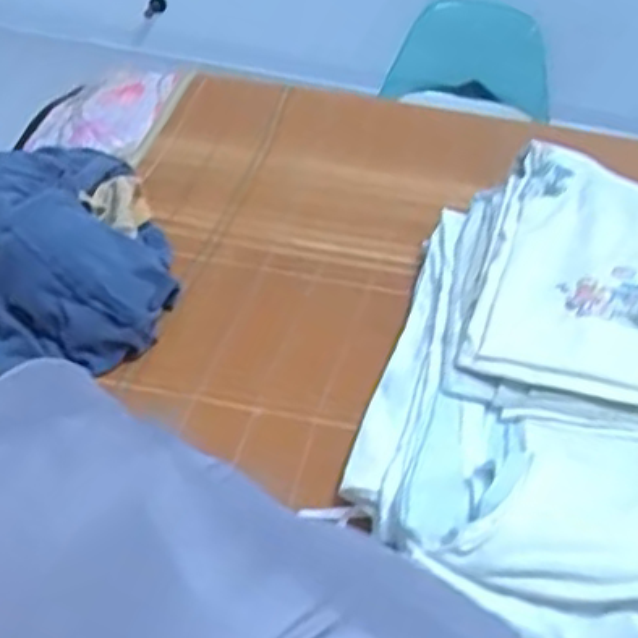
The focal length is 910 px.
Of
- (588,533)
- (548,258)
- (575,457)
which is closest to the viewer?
(588,533)

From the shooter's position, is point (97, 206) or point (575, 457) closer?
point (575, 457)

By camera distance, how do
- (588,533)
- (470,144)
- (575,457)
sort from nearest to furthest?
1. (588,533)
2. (575,457)
3. (470,144)

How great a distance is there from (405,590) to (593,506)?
0.599 ft

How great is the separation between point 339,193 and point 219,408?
0.354 metres

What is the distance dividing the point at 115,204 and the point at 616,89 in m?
1.086

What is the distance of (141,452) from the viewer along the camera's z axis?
0.559m

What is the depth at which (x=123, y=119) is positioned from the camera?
107.4cm

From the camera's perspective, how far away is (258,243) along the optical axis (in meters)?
0.938

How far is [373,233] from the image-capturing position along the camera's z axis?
0.963 meters

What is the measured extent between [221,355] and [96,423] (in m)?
0.270

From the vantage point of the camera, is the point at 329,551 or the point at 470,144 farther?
the point at 470,144

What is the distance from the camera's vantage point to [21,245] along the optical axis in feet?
2.562

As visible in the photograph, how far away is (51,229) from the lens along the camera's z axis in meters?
0.794

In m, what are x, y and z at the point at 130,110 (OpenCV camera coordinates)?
(-0.223, -0.246, 1.083)

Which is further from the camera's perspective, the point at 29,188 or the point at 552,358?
the point at 29,188

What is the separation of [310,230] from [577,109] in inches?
38.74

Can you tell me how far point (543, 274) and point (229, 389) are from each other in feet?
0.955

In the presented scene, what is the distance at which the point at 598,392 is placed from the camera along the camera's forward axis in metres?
0.710

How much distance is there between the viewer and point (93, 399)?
23.02 inches

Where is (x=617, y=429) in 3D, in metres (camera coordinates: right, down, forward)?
(0.229, 0.085, 0.696)

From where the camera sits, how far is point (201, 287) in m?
0.885

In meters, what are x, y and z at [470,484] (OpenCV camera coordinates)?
(0.108, 0.119, 0.647)
